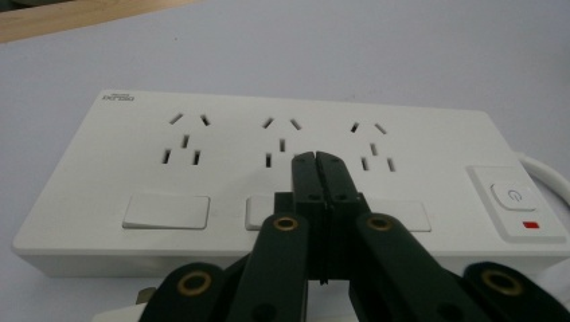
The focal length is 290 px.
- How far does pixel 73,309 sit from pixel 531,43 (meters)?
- 0.401 m
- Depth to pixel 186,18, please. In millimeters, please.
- 250 mm
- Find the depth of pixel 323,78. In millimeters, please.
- 213 mm
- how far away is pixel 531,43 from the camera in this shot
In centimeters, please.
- 28.1 cm
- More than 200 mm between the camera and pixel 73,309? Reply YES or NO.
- NO
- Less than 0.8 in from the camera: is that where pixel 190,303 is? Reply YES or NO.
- NO
